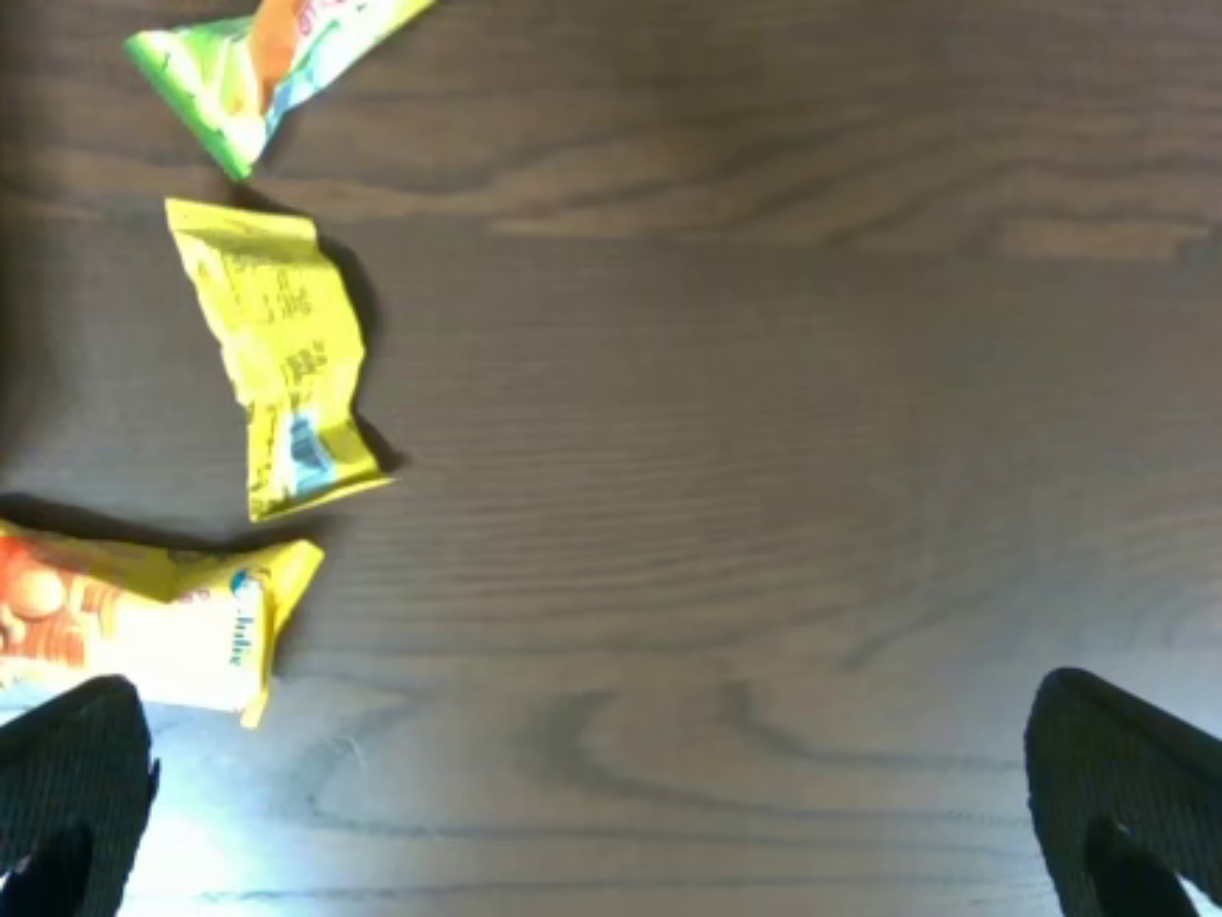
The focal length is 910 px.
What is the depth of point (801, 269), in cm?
38.2
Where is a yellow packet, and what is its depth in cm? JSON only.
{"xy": [261, 272], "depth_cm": 30.5}
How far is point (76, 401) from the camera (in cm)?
32.1
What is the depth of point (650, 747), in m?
0.36
